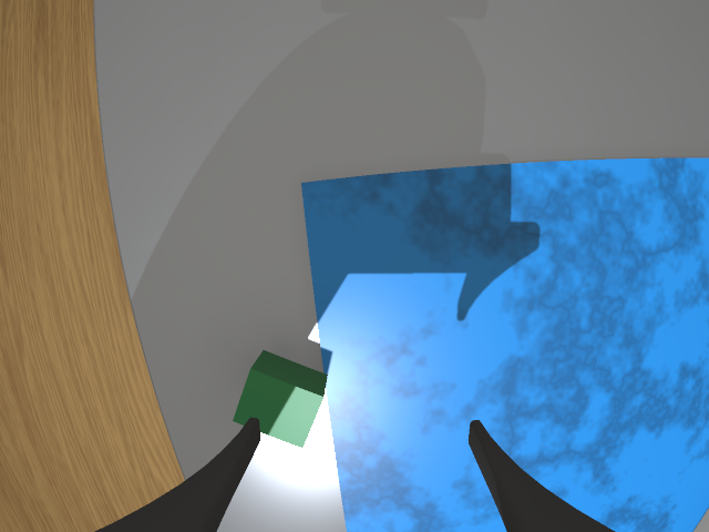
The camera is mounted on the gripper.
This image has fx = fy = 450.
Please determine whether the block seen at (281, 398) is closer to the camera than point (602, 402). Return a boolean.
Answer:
True
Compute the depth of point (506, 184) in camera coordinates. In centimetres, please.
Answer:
19.1 centimetres
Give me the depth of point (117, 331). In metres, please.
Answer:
0.960 metres
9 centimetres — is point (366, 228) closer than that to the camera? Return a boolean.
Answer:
False
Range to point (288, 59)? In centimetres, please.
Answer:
18.7 centimetres
